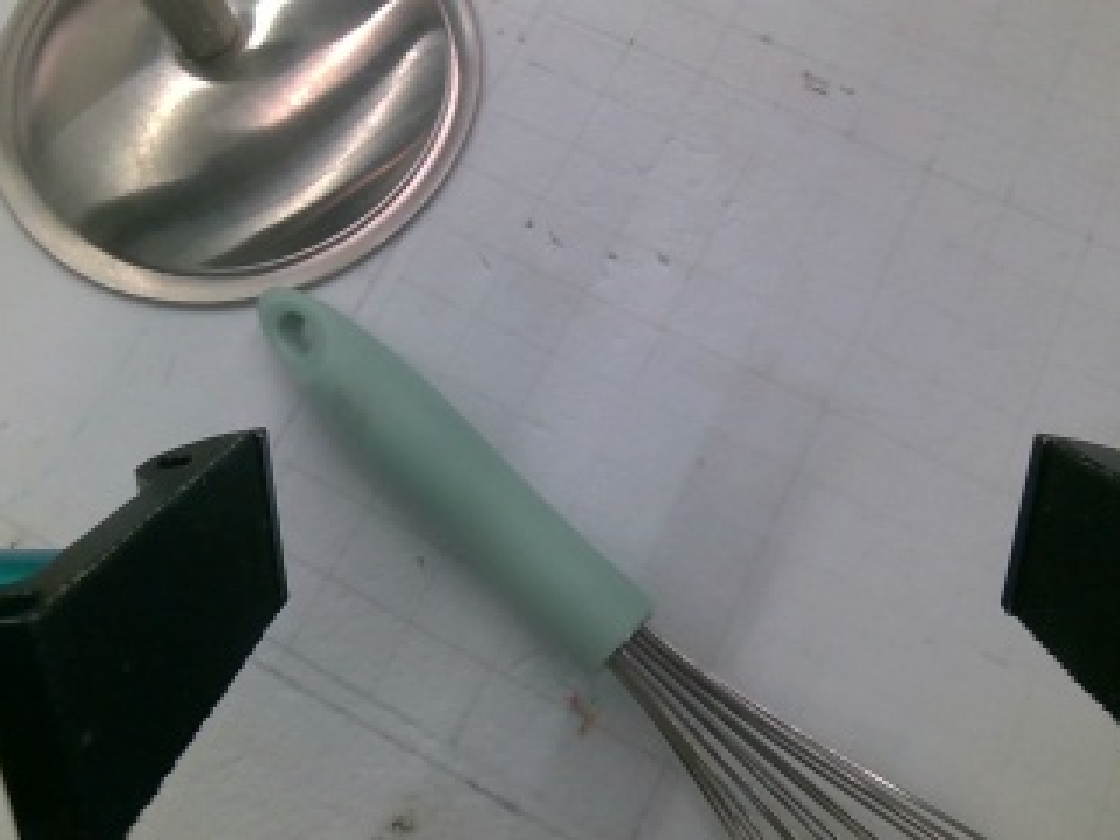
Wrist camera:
> Tell me how wide the mint-green handle is. A rough figure will do.
1 inch
> How long do you think the mint-green handle is? A rough figure will do.
5 inches
> Let me know the depth of the whisk. A rough figure will do.
7 inches
